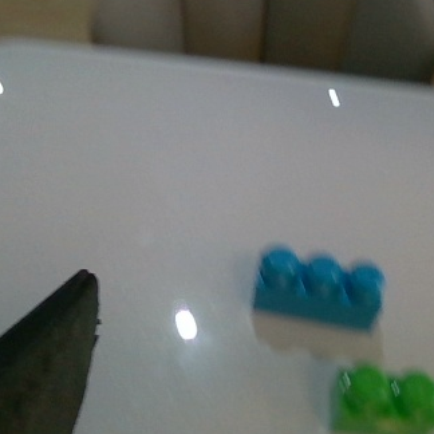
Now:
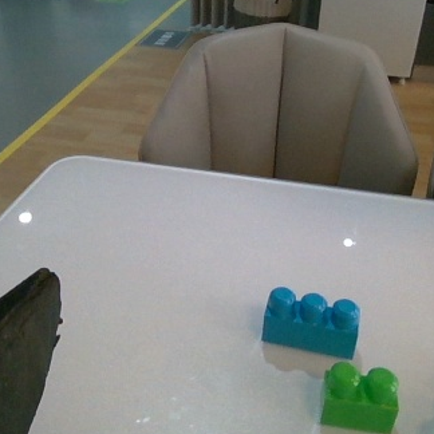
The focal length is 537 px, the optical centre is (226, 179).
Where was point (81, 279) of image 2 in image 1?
[22, 220]
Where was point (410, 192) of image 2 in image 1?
[431, 77]
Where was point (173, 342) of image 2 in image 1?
[138, 313]
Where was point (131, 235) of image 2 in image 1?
[83, 154]
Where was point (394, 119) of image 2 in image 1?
out of view
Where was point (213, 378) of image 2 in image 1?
[191, 365]
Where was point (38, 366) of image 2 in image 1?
on the gripper
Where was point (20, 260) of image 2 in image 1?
out of view
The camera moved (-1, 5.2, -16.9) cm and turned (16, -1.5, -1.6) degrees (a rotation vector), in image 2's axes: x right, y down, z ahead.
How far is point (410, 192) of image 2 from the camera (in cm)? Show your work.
Match in image 1: (431, 77)
Lens distortion: small
Corrected for the turn = (431, 77) rotated by (-16, 1.5, 1.6) degrees = (445, 234)
Shift in y = 234 - 192 = 42 px
Pixels from centre = 234 - 179 = 55 px
Depth = (focal length * move down - pixels from centre * move ahead) / shift = (537 * 5.2 - 55 * (-16.9)) / 42 = (2792.4 - (-929.5)) / 42 = 3721.9 / 42 = 88.6 cm
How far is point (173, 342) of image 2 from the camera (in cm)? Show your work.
Match in image 1: (138, 313)
Lens distortion: small
Corrected for the turn = (138, 313) rotated by (-16, 1.5, 1.6) degrees = (136, 485)
Shift in y = 485 - 342 = 143 px
Pixels from centre = 485 - 179 = 306 px
Depth = (focal length * move down - pixels from centre * move ahead) / shift = (537 * 5.2 - 306 * (-16.9)) / 143 = (2792.4 - (-5171.4)) / 143 = 7963.8 / 143 = 55.7 cm
